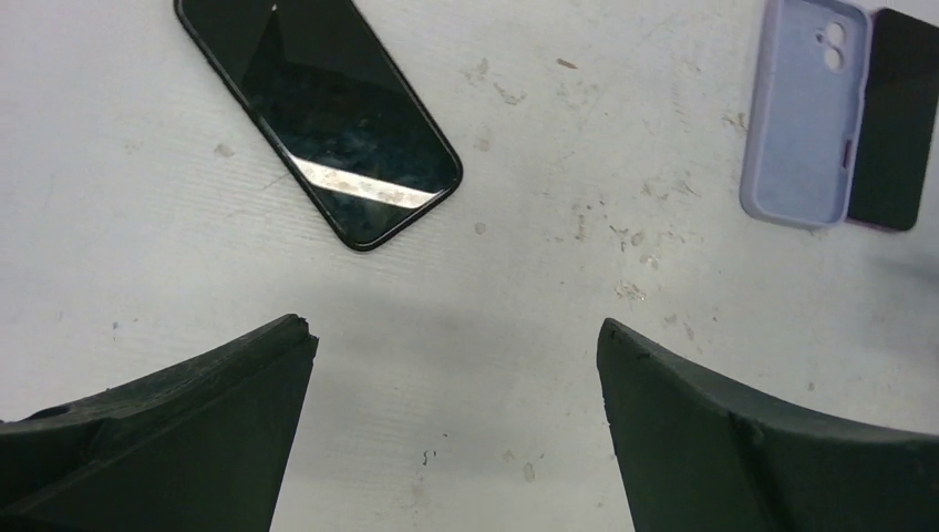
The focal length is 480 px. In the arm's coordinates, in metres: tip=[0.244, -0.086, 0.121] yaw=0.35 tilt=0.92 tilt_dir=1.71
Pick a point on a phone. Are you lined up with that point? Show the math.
Phone: pixel (895, 116)
Spot straight below the gripper: (403, 303)
Offset right in the picture ≈ 0.341 m
Offset up in the picture ≈ 0.129 m
Picture right, in the arm's axes = (cos(yaw), sin(yaw)) = (cos(0.35), sin(0.35)) = (0.939, 0.343)
Picture up, in the arm's axes = (-sin(yaw), cos(yaw)) = (-0.343, 0.939)
Move = offset right × picture right + offset up × picture up = 0.341 × (0.939, 0.343) + 0.129 × (-0.343, 0.939) = (0.276, 0.238) m
Goal = tip + move = (0.244, -0.086) + (0.276, 0.238) = (0.520, 0.152) m
Distance to move = √(0.276² + 0.238²) = 0.364 m
Lined up (within 0.02 m)? 0.364 ≥ 0.02, so no
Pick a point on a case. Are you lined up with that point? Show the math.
Case: pixel (803, 128)
Spot straight below the gripper: (403, 303)
Offset right in the picture ≈ 0.265 m
Offset up in the picture ≈ 0.116 m
Picture right, in the arm's axes = (cos(yaw), sin(yaw)) = (cos(0.35), sin(0.35)) = (0.939, 0.343)
Picture up, in the arm's axes = (-sin(yaw), cos(yaw)) = (-0.343, 0.939)
Move = offset right × picture right + offset up × picture up = 0.265 × (0.939, 0.343) + 0.116 × (-0.343, 0.939) = (0.209, 0.200) m
Goal = tip + move = (0.244, -0.086) + (0.209, 0.200) = (0.453, 0.114) m
Distance to move = √(0.209² + 0.200²) = 0.289 m
Lined up (within 0.02 m)? 0.289 ≥ 0.02, so no
